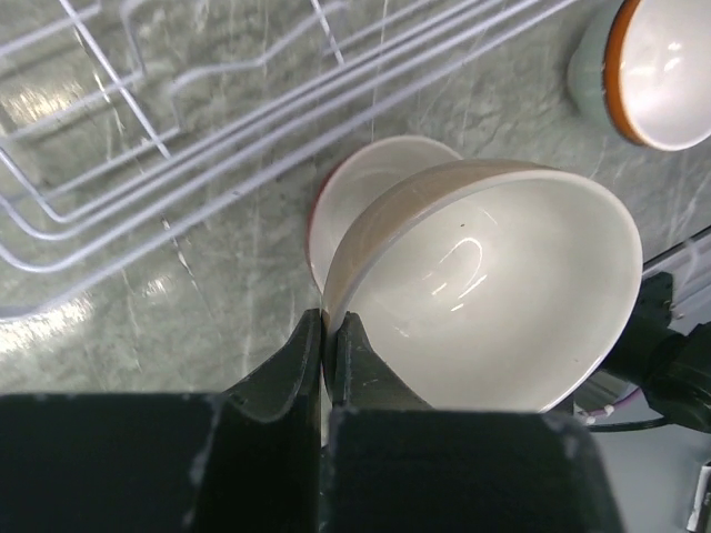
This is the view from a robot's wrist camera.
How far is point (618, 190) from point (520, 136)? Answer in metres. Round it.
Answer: 0.14
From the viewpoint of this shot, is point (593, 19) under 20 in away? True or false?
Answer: true
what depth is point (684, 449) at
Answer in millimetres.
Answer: 606
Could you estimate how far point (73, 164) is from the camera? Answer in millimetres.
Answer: 229
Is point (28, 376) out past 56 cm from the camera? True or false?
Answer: false
